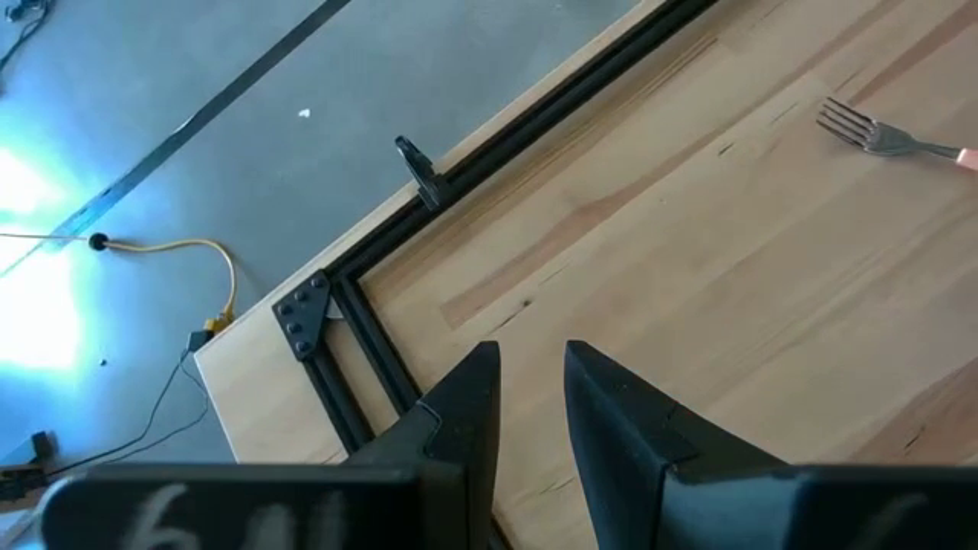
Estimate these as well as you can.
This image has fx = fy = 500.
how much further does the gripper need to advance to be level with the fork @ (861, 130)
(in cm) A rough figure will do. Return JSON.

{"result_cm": 28}

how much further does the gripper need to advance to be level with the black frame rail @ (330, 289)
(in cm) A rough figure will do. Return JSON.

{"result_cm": 31}

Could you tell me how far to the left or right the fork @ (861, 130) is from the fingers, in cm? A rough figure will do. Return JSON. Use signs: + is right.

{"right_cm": 26}

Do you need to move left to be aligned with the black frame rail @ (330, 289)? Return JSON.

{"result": true}

